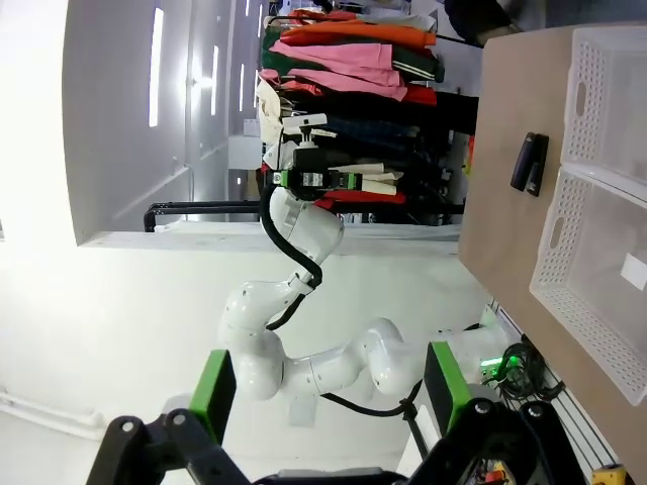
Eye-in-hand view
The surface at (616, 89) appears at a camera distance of 15.1 inches.
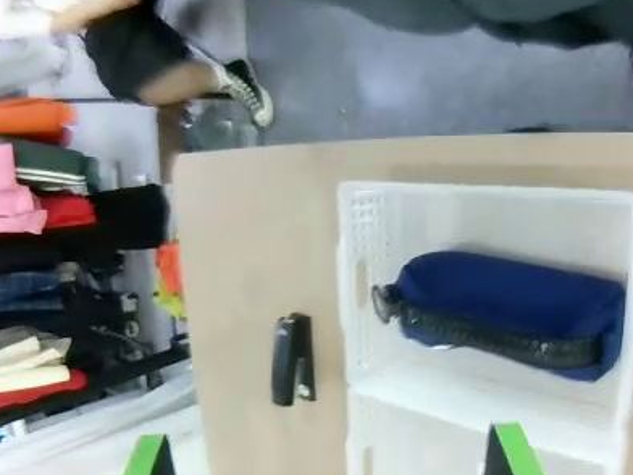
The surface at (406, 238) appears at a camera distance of 23.8 inches.
